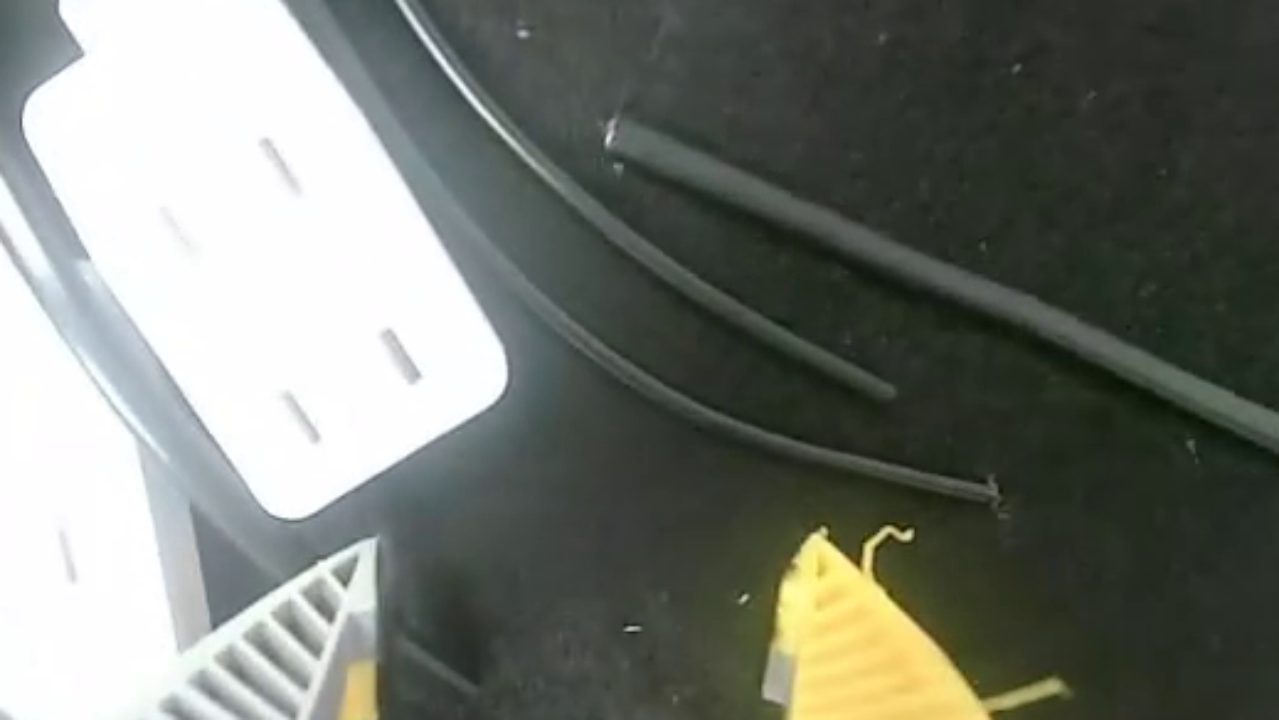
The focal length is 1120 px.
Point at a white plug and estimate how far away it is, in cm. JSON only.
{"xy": [242, 210], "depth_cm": 11.9}
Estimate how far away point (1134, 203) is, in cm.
13.9
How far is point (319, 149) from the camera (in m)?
0.118
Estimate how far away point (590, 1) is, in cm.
13.2
